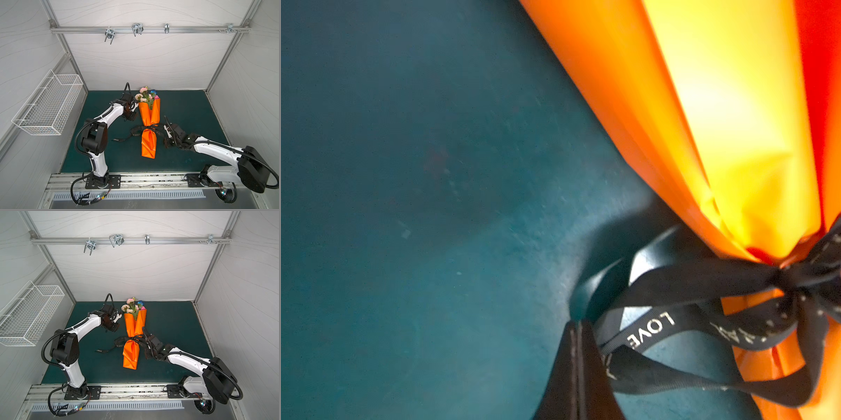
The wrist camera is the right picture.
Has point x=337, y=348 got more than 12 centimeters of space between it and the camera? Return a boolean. true
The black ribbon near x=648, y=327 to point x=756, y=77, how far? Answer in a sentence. The 3D distance between the black ribbon near x=648, y=327 and point x=756, y=77 comes to 14.6 centimeters.
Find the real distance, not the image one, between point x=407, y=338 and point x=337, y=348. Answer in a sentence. The real-world distance between point x=407, y=338 and point x=337, y=348 is approximately 4.1 centimeters.
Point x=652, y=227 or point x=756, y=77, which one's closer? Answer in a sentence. Point x=756, y=77 and point x=652, y=227 differ in depth, and the closer of them is point x=756, y=77.
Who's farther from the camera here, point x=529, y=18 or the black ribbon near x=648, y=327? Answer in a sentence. From the camera's viewpoint, the farther of point x=529, y=18 and the black ribbon near x=648, y=327 is the black ribbon near x=648, y=327.
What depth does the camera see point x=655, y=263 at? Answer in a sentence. In camera coordinates, point x=655, y=263 has a depth of 17.0 centimeters.
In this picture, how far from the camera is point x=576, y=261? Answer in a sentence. Point x=576, y=261 has a depth from the camera of 16.5 centimeters.
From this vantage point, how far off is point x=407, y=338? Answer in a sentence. Judging by eye, point x=407, y=338 is 16.5 centimeters from the camera.
